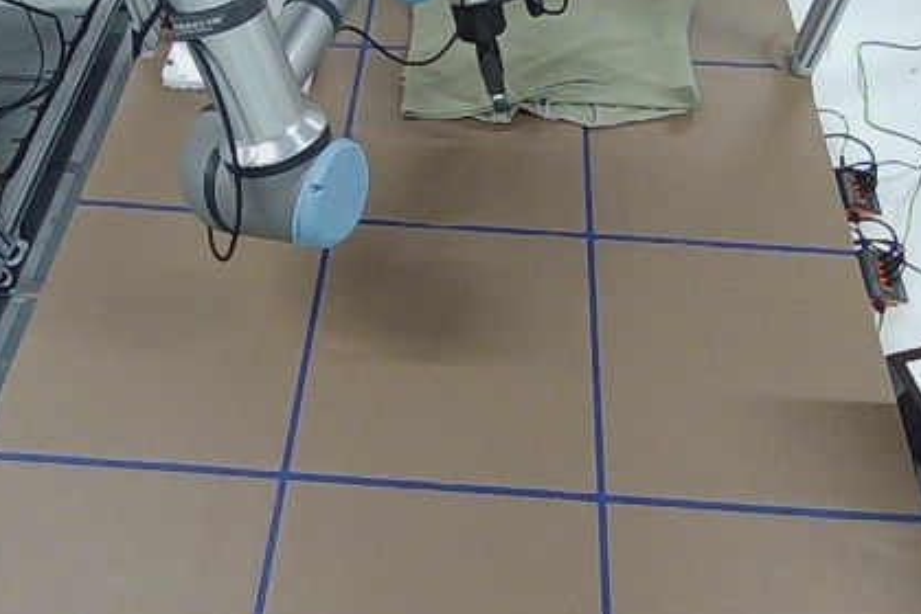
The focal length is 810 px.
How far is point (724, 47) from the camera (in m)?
1.490
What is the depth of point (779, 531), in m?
0.983
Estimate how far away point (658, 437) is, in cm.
105.4
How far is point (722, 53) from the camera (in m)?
1.474
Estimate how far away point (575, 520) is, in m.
0.993
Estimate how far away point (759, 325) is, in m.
1.150
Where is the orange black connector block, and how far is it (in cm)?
(858, 183), 138.2 cm
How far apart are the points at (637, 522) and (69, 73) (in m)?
2.179
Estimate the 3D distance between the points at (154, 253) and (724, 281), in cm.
84.9
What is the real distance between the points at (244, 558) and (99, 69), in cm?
204.8
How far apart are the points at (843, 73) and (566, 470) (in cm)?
106.0
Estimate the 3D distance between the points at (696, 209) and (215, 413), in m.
0.777
